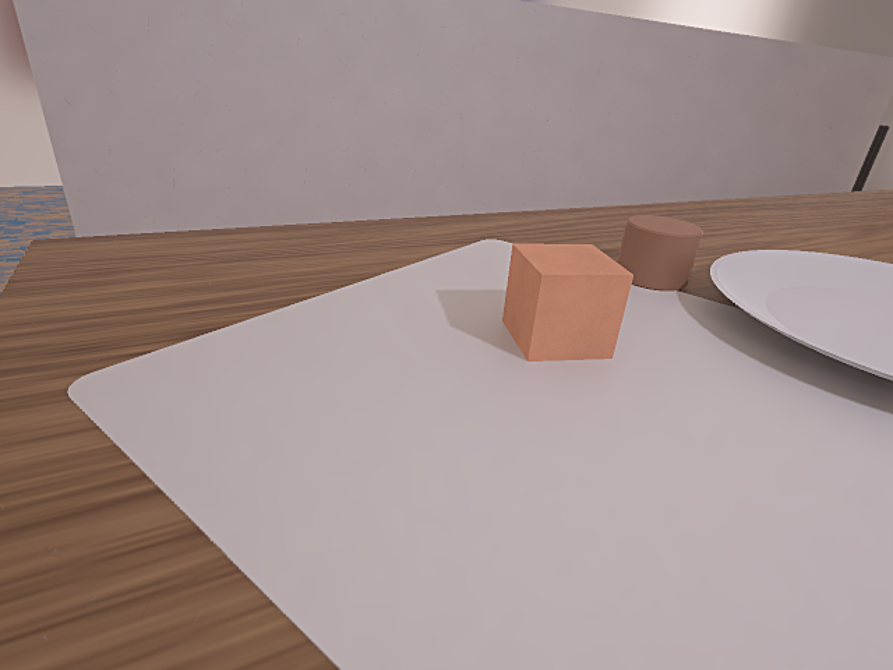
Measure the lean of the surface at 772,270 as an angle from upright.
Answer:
68°.
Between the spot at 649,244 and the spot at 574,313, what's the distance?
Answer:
141 millimetres.
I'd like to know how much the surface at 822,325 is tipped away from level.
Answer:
0°.
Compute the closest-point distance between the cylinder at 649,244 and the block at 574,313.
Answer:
88 millimetres.
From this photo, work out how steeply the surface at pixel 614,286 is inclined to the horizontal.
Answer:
90°.
